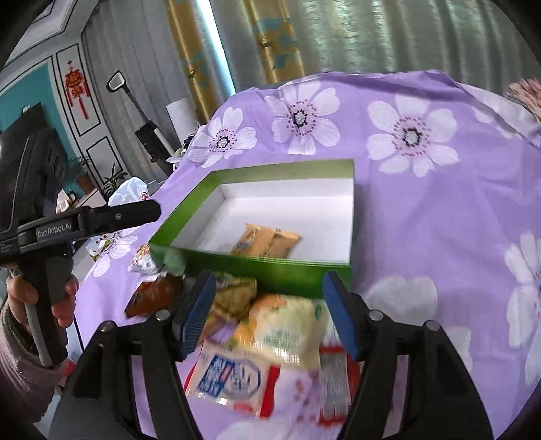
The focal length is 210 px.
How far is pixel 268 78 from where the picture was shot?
87.4cm

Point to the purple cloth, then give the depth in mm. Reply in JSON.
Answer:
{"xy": [423, 210], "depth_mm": 260}

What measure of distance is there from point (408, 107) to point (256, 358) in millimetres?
552

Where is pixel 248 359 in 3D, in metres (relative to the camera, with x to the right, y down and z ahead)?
(-0.022, 0.134, 0.169)

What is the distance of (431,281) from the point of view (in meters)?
0.18

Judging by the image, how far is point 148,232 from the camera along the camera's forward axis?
1.347ft

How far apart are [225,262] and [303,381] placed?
0.15m

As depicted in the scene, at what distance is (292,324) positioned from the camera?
0.18 metres

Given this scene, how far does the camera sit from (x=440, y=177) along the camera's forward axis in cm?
29.6

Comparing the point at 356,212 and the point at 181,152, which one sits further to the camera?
the point at 181,152

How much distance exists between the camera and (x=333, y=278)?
0.344 ft

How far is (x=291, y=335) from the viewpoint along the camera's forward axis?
16.7 centimetres

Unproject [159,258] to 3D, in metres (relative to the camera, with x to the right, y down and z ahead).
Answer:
(-0.173, 0.057, 0.282)

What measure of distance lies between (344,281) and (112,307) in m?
0.36

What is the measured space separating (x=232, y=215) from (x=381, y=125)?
401 mm

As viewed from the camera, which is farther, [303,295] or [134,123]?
[134,123]

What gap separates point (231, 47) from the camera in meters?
0.78

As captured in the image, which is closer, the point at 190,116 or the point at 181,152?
the point at 181,152
